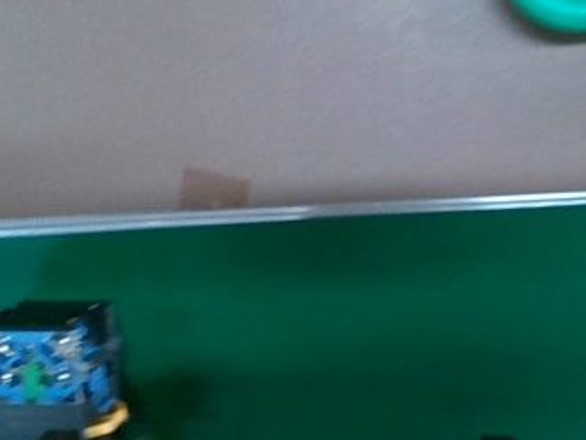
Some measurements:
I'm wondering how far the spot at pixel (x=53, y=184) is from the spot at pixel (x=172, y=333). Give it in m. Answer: approx. 0.113 m
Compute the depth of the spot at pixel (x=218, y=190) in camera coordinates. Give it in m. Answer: approx. 0.292 m
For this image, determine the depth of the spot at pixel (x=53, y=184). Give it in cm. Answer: approx. 30.3 cm
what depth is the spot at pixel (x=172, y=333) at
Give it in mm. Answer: approx. 228 mm
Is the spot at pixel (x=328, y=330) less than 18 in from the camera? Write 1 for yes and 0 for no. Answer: 1
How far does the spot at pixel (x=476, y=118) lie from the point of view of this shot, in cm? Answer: approx. 26.9 cm
